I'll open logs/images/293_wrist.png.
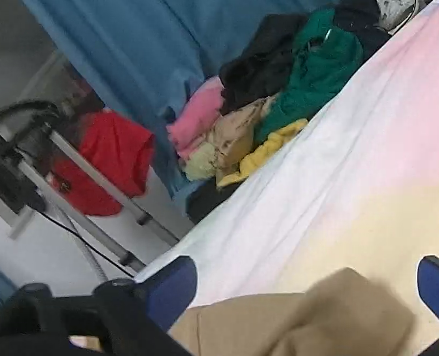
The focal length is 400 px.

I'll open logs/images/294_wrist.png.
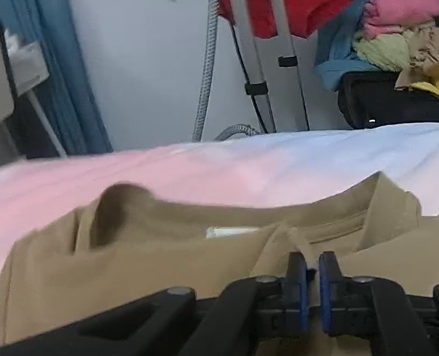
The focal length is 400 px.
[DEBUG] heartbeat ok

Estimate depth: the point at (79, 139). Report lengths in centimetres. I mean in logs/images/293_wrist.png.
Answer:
119.7 centimetres
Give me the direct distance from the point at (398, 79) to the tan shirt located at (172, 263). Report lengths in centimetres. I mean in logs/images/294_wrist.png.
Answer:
84.9 centimetres
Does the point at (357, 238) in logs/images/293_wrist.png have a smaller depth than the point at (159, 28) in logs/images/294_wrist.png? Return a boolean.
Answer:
True
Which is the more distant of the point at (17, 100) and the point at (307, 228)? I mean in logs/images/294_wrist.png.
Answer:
The point at (17, 100)
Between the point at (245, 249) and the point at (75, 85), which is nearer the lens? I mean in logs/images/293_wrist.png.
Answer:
The point at (245, 249)
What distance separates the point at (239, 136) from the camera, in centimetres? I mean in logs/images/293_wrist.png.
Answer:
111.6 centimetres
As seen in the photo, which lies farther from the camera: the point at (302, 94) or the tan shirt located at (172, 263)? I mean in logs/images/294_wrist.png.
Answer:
The point at (302, 94)
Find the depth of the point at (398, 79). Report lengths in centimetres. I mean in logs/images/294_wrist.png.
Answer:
85.1 centimetres
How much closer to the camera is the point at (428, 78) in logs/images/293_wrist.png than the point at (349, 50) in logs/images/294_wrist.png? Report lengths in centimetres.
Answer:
68.2 centimetres
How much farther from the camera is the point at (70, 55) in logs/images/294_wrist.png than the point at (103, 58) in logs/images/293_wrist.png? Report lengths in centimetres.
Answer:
22.8 centimetres
